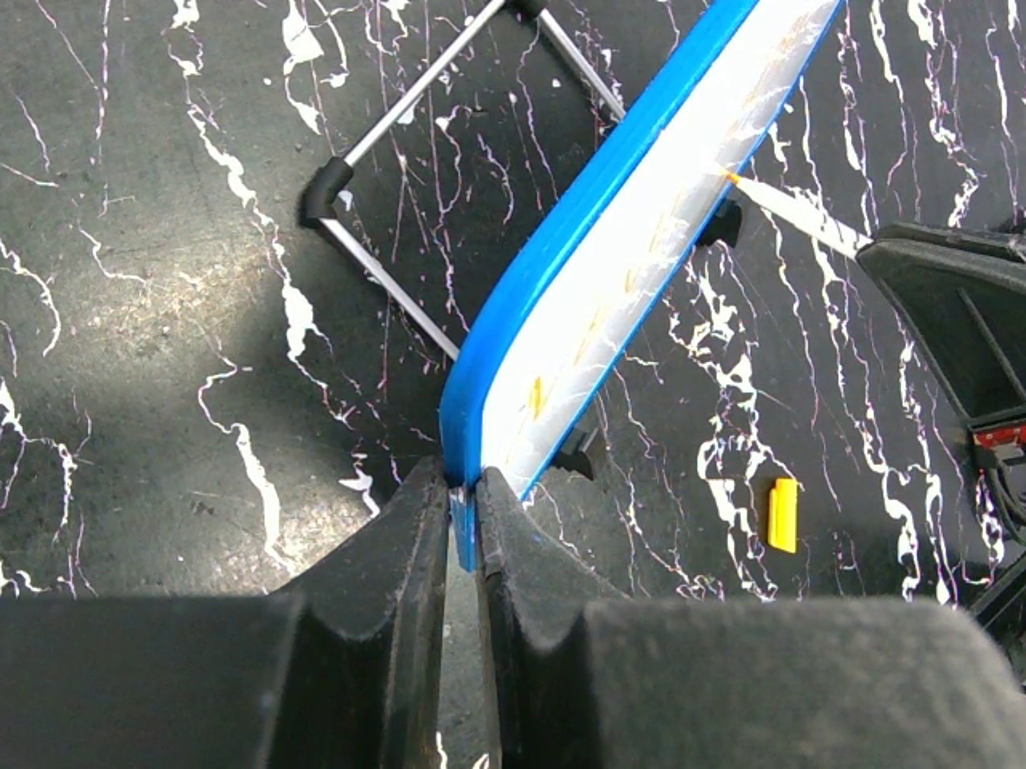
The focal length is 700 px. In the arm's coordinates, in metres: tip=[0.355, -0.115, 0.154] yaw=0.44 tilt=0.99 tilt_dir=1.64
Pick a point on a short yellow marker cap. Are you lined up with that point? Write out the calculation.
Short yellow marker cap: at (781, 527)
Where the gripper would land if lowered vertically: (292, 442)
Offset right in the picture ≈ 0.277 m
Offset up in the picture ≈ -0.055 m
Picture right, in the arm's axes = (cos(yaw), sin(yaw)) = (cos(0.44), sin(0.44)) = (0.905, 0.426)
Picture up, in the arm's axes = (-sin(yaw), cos(yaw)) = (-0.426, 0.905)
Move = offset right * picture right + offset up * picture up = 0.277 * (0.905, 0.426) + (-0.055) * (-0.426, 0.905) = (0.274, 0.068) m
New position = tip + move = (0.355, -0.115) + (0.274, 0.068) = (0.629, -0.047) m
Length of the move = sqrt(0.274^2 + 0.068^2) = 0.282 m
Lined up (within 0.02 m)? 0.282 >= 0.02, so no
